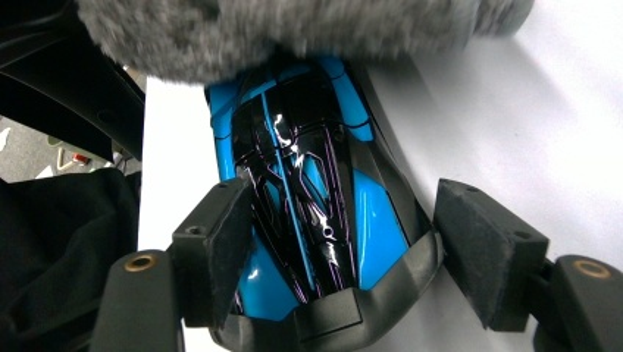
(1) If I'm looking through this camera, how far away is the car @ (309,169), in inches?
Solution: Around 3.4in.
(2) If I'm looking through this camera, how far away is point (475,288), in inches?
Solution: Around 2.8in.
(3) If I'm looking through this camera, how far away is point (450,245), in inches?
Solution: Around 3.2in.
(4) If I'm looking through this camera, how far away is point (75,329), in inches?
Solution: Around 8.2in.
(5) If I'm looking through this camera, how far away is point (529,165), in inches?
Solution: Around 4.2in.
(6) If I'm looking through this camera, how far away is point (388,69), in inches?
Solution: Around 5.7in.
